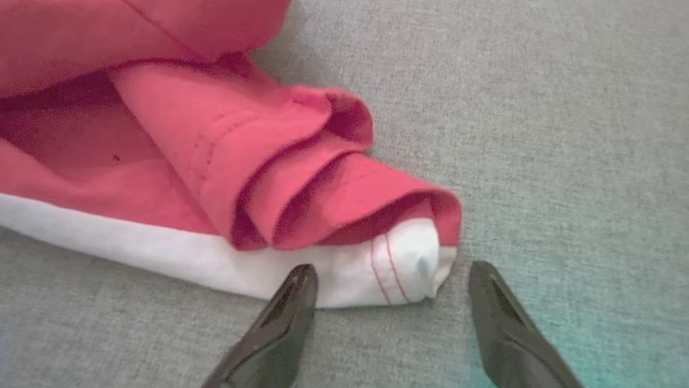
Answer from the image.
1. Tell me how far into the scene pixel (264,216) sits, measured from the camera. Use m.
0.097 m
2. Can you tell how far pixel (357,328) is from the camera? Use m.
0.101 m
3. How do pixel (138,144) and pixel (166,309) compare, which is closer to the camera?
pixel (166,309)
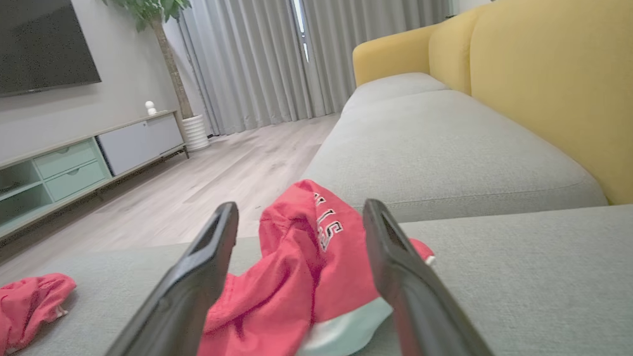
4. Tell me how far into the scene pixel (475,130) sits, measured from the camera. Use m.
0.756 m
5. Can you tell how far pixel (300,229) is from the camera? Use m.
0.240 m
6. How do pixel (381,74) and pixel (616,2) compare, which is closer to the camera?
pixel (616,2)
